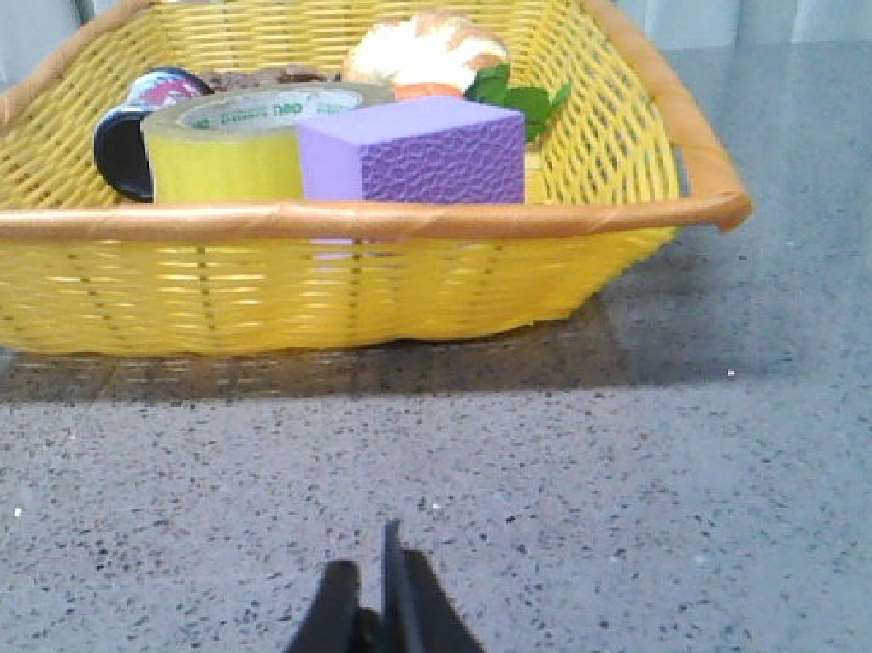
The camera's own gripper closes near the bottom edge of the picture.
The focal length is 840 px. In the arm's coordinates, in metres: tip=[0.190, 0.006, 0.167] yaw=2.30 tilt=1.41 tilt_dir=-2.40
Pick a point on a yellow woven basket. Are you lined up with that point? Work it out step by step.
Yellow woven basket: pixel (267, 282)
Spot straight below the gripper: below the image
Offset right in the image ≈ -0.034 m
Offset up in the image ≈ 0.160 m
Image right, in the arm's axes = (cos(yaw), sin(yaw)) = (cos(2.30), sin(2.30)) = (-0.666, 0.746)
Image up, in the arm's axes = (-sin(yaw), cos(yaw)) = (-0.746, -0.666)
Move = offset right × image right + offset up × image up = -0.034 × (-0.666, 0.746) + 0.160 × (-0.746, -0.666) = (-0.097, -0.132) m
Goal = tip + move = (0.190, 0.006) + (-0.097, -0.132) = (0.093, -0.126) m
Length of the move = √((-0.097)² + (-0.132)²) = 0.164 m
Lined up (within 0.02 m)? 0.164 ≥ 0.02, so no
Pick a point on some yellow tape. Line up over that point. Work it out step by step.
Yellow tape: pixel (233, 152)
Spot straight below the gripper: below the image
Offset right in the image ≈ -0.053 m
Offset up in the image ≈ 0.239 m
Image right, in the arm's axes = (cos(yaw), sin(yaw)) = (cos(2.30), sin(2.30)) = (-0.666, 0.746)
Image up, in the arm's axes = (-sin(yaw), cos(yaw)) = (-0.746, -0.666)
Move = offset right × image right + offset up × image up = -0.053 × (-0.666, 0.746) + 0.239 × (-0.746, -0.666) = (-0.143, -0.199) m
Goal = tip + move = (0.190, 0.006) + (-0.143, -0.199) = (0.047, -0.193) m
Length of the move = √((-0.143)² + (-0.199)²) = 0.245 m
Already lined up (within 0.02 m)? 0.245 ≥ 0.02, so no
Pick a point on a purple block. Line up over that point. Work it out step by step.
Purple block: pixel (411, 154)
Spot straight below the gripper: below the image
Offset right in the image ≈ 0.013 m
Offset up in the image ≈ 0.181 m
Image right, in the arm's axes = (cos(yaw), sin(yaw)) = (cos(2.30), sin(2.30)) = (-0.666, 0.746)
Image up, in the arm's axes = (-sin(yaw), cos(yaw)) = (-0.746, -0.666)
Move = offset right × image right + offset up × image up = 0.013 × (-0.666, 0.746) + 0.181 × (-0.746, -0.666) = (-0.144, -0.111) m
Goal = tip + move = (0.190, 0.006) + (-0.144, -0.111) = (0.046, -0.105) m
Length of the move = √((-0.144)² + (-0.111)²) = 0.182 m
Already lined up (within 0.02 m)? 0.182 ≥ 0.02, so no
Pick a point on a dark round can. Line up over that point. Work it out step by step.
Dark round can: pixel (125, 154)
Spot straight below the gripper: below the image
Offset right in the image ≈ -0.121 m
Offset up in the image ≈ 0.328 m
Image right, in the arm's axes = (cos(yaw), sin(yaw)) = (cos(2.30), sin(2.30)) = (-0.666, 0.746)
Image up, in the arm's axes = (-sin(yaw), cos(yaw)) = (-0.746, -0.666)
Move = offset right × image right + offset up × image up = -0.121 × (-0.666, 0.746) + 0.328 × (-0.746, -0.666) = (-0.164, -0.309) m
Goal = tip + move = (0.190, 0.006) + (-0.164, -0.309) = (0.026, -0.303) m
Length of the move = √((-0.164)² + (-0.309)²) = 0.350 m
Already lined up (within 0.02 m)? 0.350 ≥ 0.02, so no
